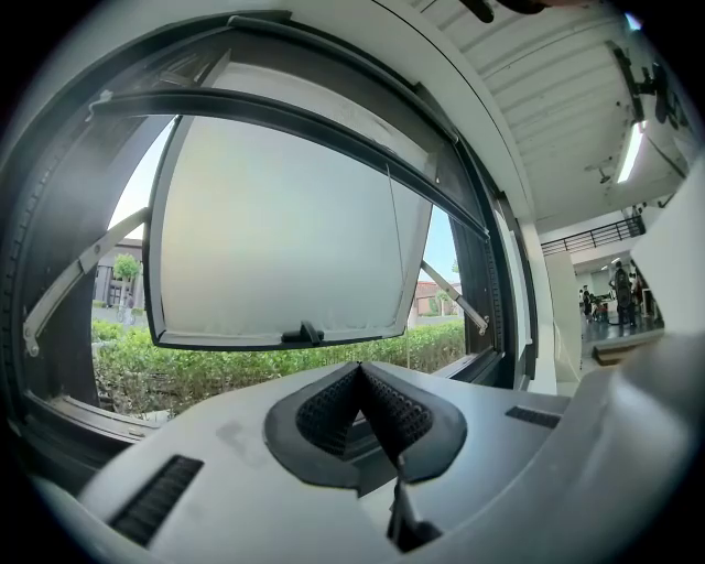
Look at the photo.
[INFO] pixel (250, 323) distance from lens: 14.8 inches
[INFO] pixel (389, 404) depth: 2.9 inches
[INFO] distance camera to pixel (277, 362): 35.7 inches
